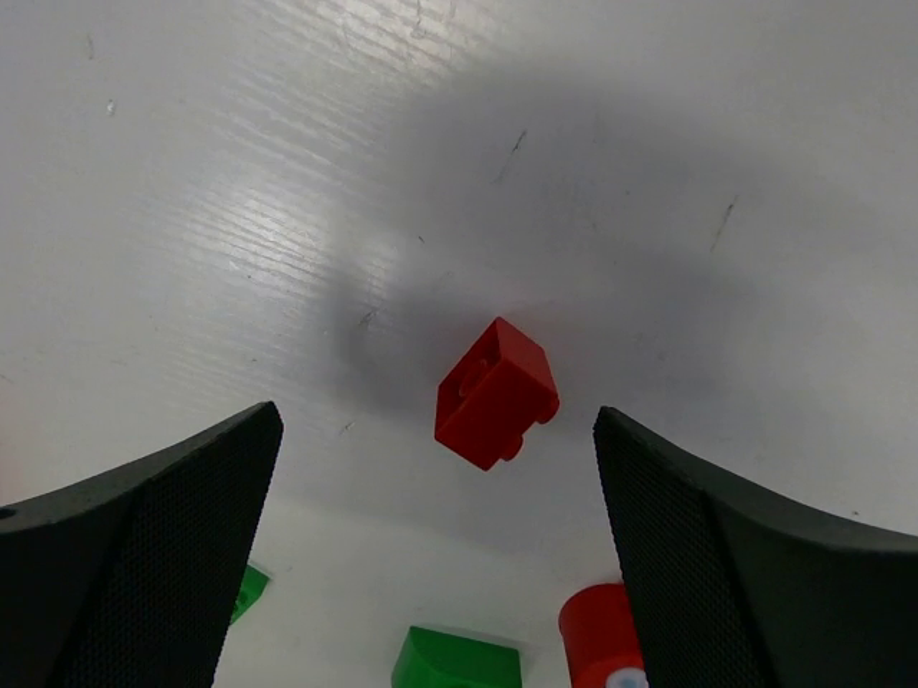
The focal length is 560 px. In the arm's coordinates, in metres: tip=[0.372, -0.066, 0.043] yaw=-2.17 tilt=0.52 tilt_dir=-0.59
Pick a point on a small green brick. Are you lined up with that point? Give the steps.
Small green brick: at (435, 660)
Spot straight below the gripper: (438, 374)
Error right in the picture ≈ -0.001 m
Error up in the picture ≈ -0.122 m
Picture right, in the arm's axes = (cos(yaw), sin(yaw)) = (cos(-2.17), sin(-2.17)) = (-0.564, -0.826)
Picture up, in the arm's axes = (-sin(yaw), cos(yaw)) = (0.826, -0.564)
Move = error right × picture right + error up × picture up = -0.001 × (-0.564, -0.826) + (-0.122) × (0.826, -0.564) = (-0.100, 0.070) m
Target = tip + move = (0.372, -0.066) + (-0.100, 0.070) = (0.272, 0.004) m
Distance to move = √((-0.100)² + 0.070²) = 0.122 m
Lined up (within 0.02 m)? 0.122 ≥ 0.02, so no
